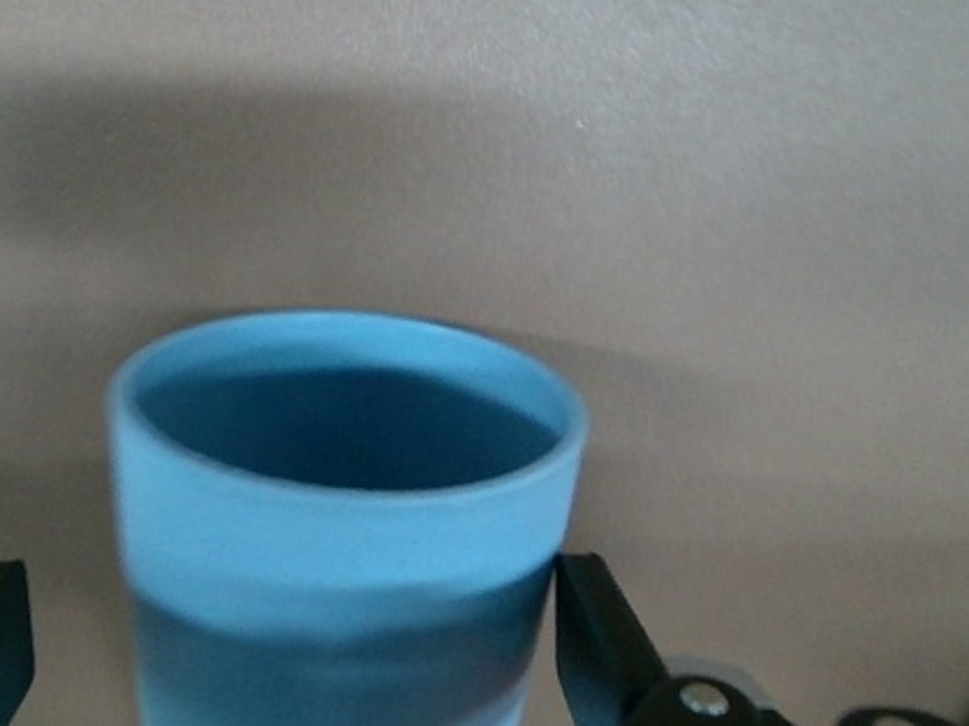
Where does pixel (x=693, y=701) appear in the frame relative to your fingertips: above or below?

below

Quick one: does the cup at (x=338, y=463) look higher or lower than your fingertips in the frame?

higher

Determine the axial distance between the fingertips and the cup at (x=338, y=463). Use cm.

1.9 cm

